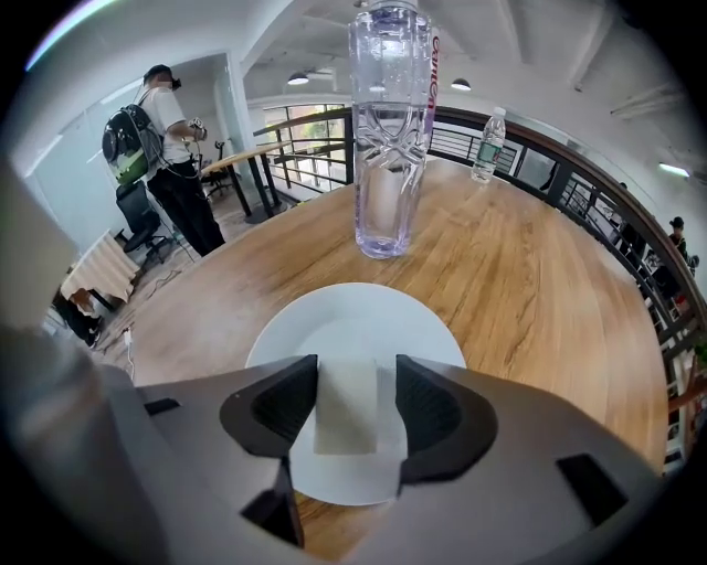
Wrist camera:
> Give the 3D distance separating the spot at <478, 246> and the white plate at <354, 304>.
19.1 cm
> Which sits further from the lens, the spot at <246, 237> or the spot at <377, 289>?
the spot at <246, 237>
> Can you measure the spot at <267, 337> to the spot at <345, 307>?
6.4 cm
